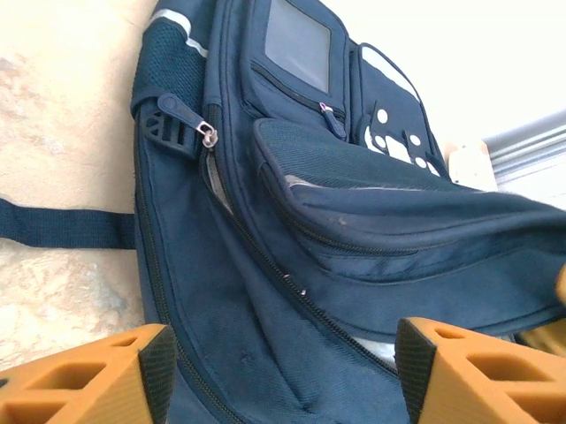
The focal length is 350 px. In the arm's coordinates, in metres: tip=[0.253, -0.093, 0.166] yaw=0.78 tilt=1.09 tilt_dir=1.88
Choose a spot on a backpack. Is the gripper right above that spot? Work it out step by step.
Backpack: at (302, 221)
Going straight down, the gripper lands at: (113, 359)
Gap right in the image ≈ 0.044 m
Gap up in the image ≈ 0.061 m
Image right, in the arm's axes = (cos(yaw), sin(yaw)) = (cos(0.78), sin(0.78)) = (0.711, 0.703)
Image up, in the arm's axes = (-sin(yaw), cos(yaw)) = (-0.703, 0.711)
Move = gap right × image right + gap up × image up = 0.044 × (0.711, 0.703) + 0.061 × (-0.703, 0.711) = (-0.012, 0.074) m
Target = tip + move = (0.253, -0.093) + (-0.012, 0.074) = (0.241, -0.019) m
Length of the move = √((-0.012)² + 0.074²) = 0.075 m
Lined up (within 0.02 m)? 0.075 ≥ 0.02, so no
